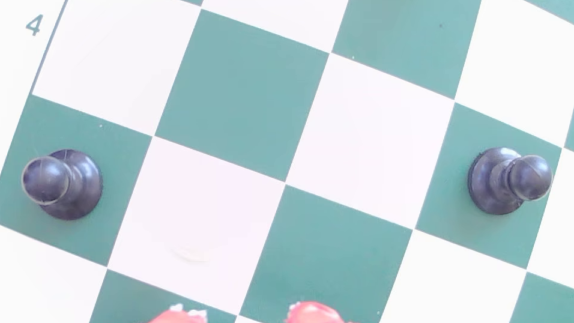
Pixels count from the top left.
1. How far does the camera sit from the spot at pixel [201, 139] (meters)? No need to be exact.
Approximately 0.19 meters.
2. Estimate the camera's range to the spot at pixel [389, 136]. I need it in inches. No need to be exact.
Somewhere near 8 inches.
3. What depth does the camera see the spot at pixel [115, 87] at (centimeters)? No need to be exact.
The depth is 19 centimeters.
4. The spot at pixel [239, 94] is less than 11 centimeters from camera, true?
Nope.
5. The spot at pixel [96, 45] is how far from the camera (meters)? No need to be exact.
0.19 meters from the camera.
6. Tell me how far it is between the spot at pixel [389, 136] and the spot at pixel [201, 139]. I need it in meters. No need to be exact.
Best guess: 0.05 meters.
